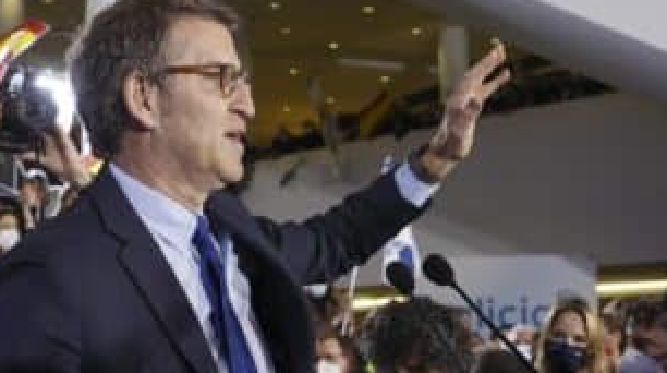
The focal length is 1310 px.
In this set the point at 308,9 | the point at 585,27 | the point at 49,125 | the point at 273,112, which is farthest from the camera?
the point at 273,112

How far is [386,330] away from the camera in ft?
12.5

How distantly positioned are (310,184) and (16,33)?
12850 millimetres

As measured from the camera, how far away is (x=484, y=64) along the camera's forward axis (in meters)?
2.48

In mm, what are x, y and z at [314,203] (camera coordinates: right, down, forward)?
(-228, 211, 15985)

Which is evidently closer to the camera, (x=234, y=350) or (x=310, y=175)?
(x=234, y=350)

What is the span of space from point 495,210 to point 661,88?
4227mm

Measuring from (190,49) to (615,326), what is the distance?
419 cm

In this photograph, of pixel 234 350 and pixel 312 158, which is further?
pixel 312 158

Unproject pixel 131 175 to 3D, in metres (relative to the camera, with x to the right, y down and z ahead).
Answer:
(-0.27, -0.01, 1.72)

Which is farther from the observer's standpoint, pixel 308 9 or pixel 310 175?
pixel 308 9

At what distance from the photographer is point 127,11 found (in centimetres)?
176

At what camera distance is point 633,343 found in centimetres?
362

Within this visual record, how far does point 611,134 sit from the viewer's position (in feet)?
46.3

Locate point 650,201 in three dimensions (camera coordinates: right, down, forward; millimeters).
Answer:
(3303, 154, 13838)

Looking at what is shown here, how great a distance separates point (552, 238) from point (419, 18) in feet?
21.1

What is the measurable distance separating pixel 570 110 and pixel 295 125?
12498mm

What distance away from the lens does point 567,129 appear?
1444 centimetres

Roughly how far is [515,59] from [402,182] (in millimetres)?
13457

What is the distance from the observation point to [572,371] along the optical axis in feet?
14.9

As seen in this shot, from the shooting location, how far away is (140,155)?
5.65 ft

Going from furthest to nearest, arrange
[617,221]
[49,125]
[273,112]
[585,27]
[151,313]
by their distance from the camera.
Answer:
[273,112] > [617,221] > [585,27] > [49,125] > [151,313]

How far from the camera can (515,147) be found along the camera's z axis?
14825mm
